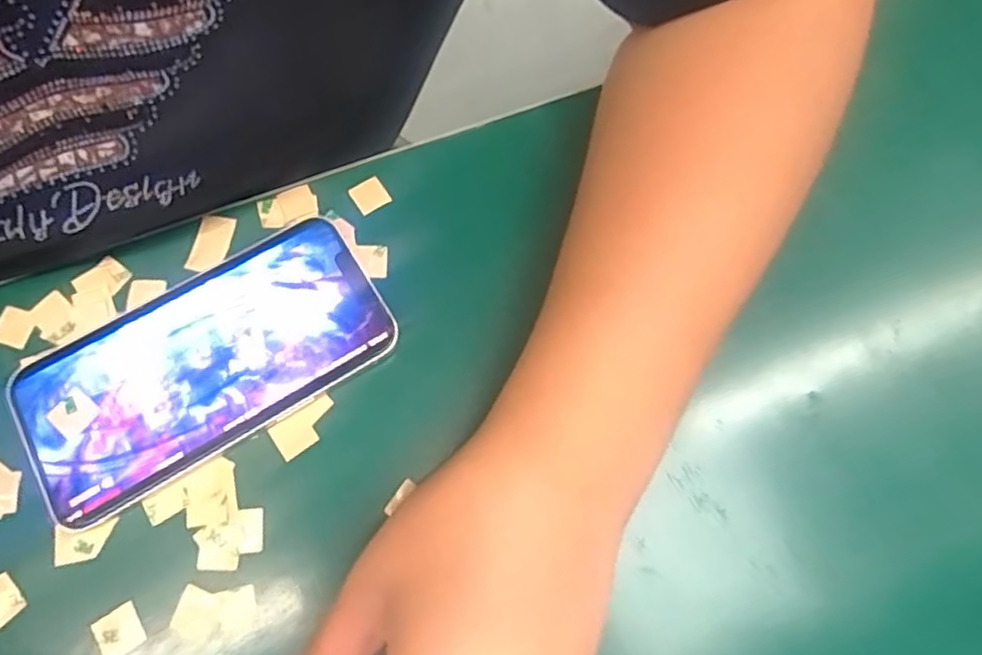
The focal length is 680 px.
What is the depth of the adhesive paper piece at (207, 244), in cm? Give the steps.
Edges: (221, 216), (199, 273)
True size across the view: about 2.7 cm
Size in the image = sqrt((221 - 199)^2 + (273 - 216)^2) = 61 px
Distance from the camera = focal length * true size / size in the image = 680 * 2.7 / 61 = 30.1 cm
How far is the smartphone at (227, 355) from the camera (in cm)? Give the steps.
Edges: (29, 464), (372, 280)
True size across the view: about 15.8 cm
Size in the image = sqrt((372 - 29)^2 + (464 - 280)^2) = 389 px
Distance from the camera = focal length * true size / size in the image = 680 * 15.8 / 389 = 27.6 cm
